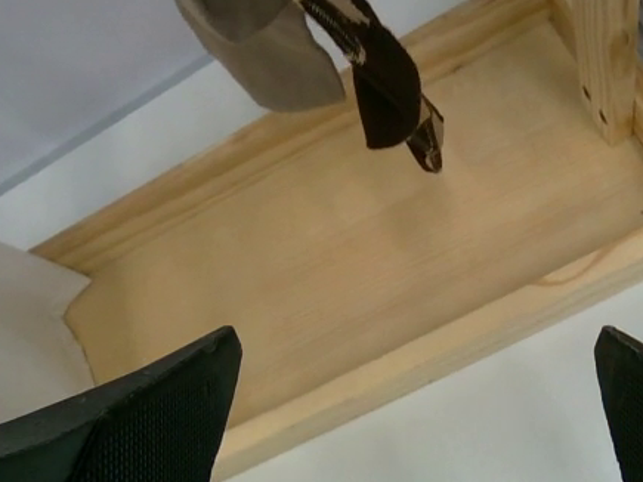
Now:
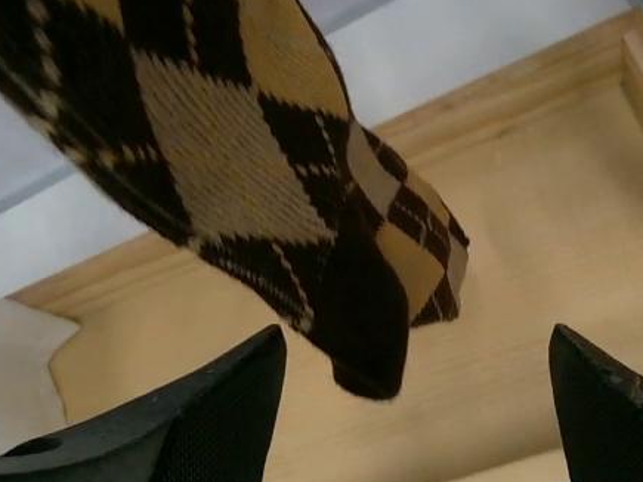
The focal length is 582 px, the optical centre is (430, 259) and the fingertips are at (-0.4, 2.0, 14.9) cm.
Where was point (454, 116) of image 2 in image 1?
[417, 50]
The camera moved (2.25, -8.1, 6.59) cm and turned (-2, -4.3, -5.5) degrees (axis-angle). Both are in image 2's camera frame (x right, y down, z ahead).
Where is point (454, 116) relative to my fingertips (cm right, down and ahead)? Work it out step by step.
Match in image 1: (417, 50)
Lens distortion: small
Corrected for the turn = (417, 50) rotated by (2, 4.3, 5.5) degrees = (482, 28)
Parallax in y = 28 − 116 = -88 px
Pixels from centre = 28 − 259 = -231 px
Depth = (focal length × move down − pixels from centre × move ahead) ÷ parallax = (582 × (-8.1) − (-231) × 6.59) ÷ (-88) = (-4714.2 − (-1522.29)) ÷ (-88) = -3191.91 ÷ (-88) = 36.3 cm
Right of the camera = (x − centre x) × depth ÷ focal length = (454 − 430) × 36.3 ÷ 582 = 1.5 cm
Down from the camera = (y − centre y) × depth ÷ focal length = (116 − 259) × 36.3 ÷ 582 = -8.9 cm
Offset = (right, down, depth) − fingertips = (1.5, -8.9, 36.3) − (-0.4, 2.0, 14.9) = (1.9, -10.9, 21.4) cm
Between the fingers? no
